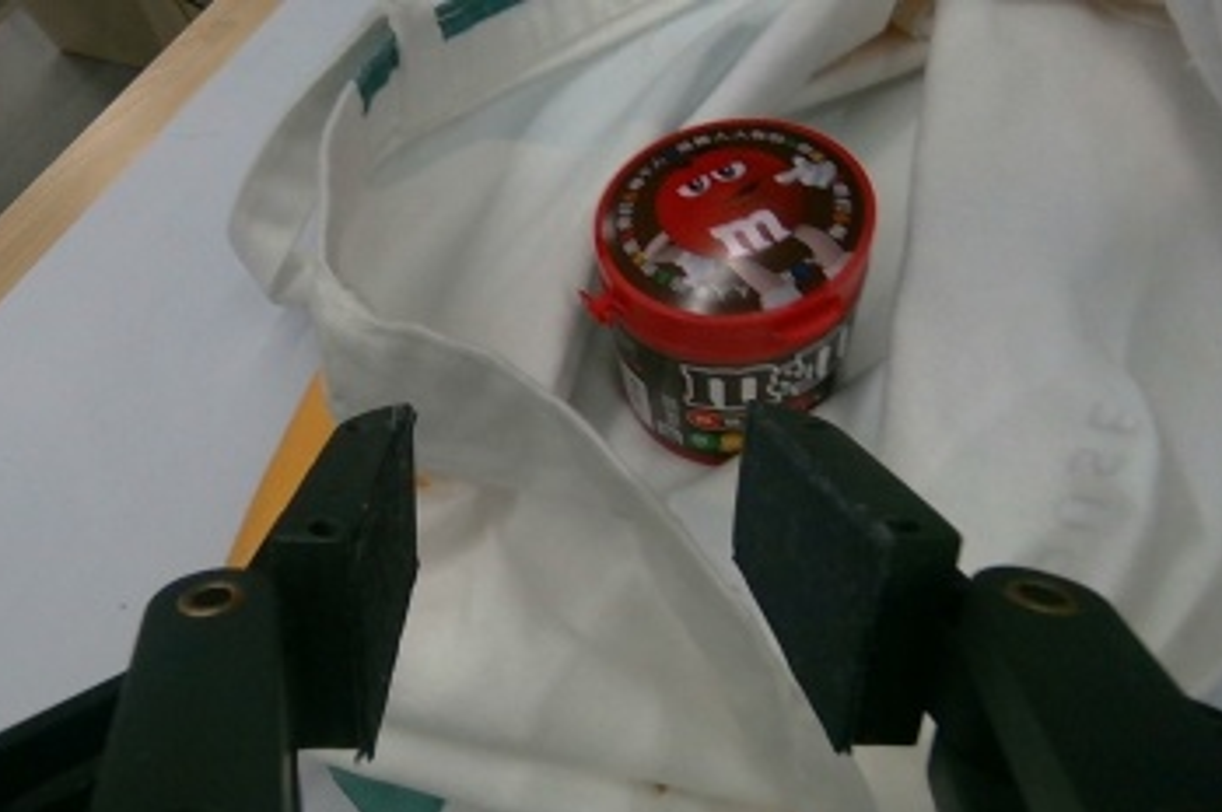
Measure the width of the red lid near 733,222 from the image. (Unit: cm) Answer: Close to 6.1 centimeters.
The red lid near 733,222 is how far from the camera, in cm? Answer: It's 17.3 centimeters away.
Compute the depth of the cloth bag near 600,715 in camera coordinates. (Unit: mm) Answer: Roughly 154 millimeters.
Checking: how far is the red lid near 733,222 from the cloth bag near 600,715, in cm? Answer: approx 11.2 centimeters
